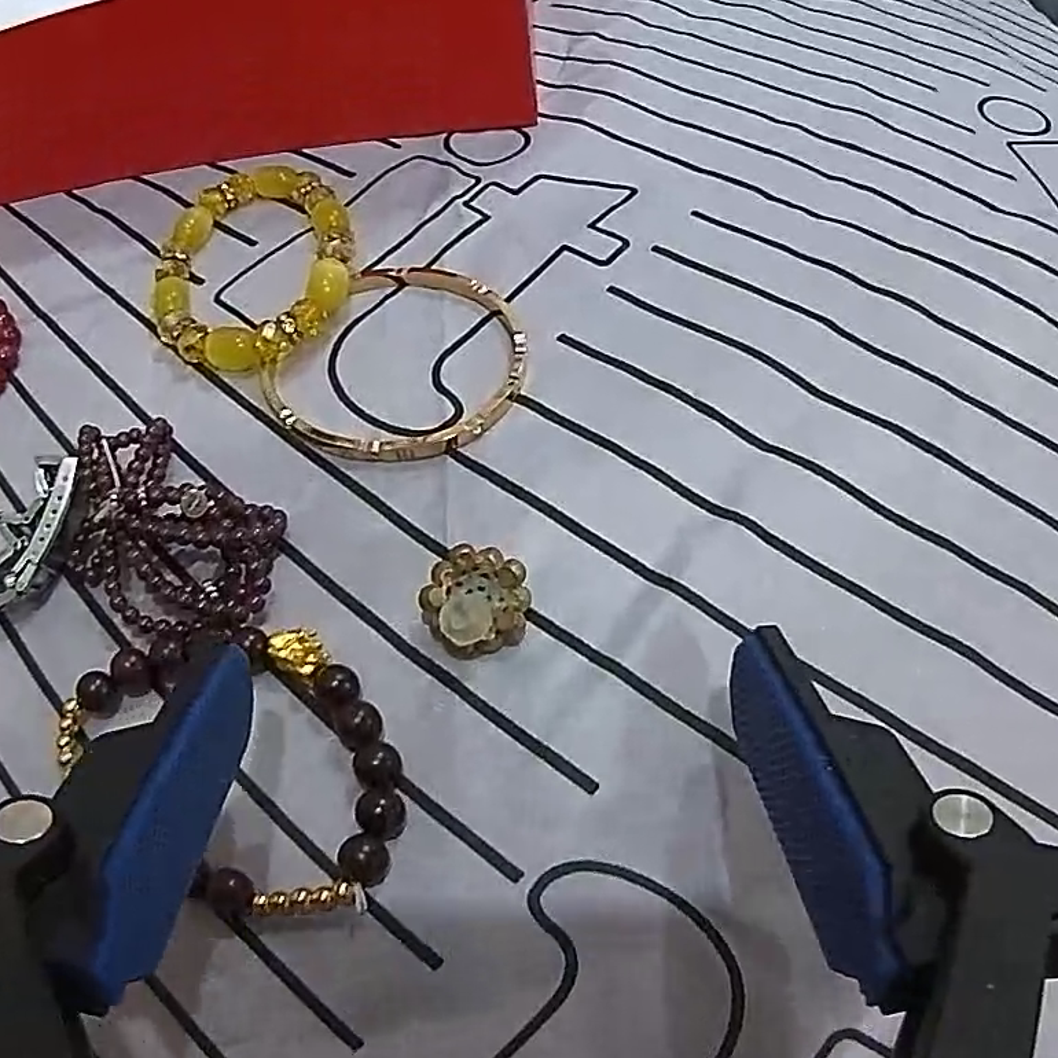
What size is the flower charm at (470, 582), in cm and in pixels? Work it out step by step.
Physical span ~ 1.9 cm
Opposite edges: (458, 545), (493, 651)
Span in pixels = sqrt((493 - 458)**2 + (651 - 545)**2) = 112 px
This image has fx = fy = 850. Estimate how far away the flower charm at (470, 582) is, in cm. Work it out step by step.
Distance = focal length * physical span / span in pixels = 850 * 1.9 / 112 = 14.4 cm
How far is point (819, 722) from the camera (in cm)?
9.0
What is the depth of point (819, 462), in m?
0.159
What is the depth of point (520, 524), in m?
0.160
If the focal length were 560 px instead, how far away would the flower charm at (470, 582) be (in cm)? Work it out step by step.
Distance = focal length * physical span / span in pixels = 560 * 1.9 / 112 = 9.5 cm
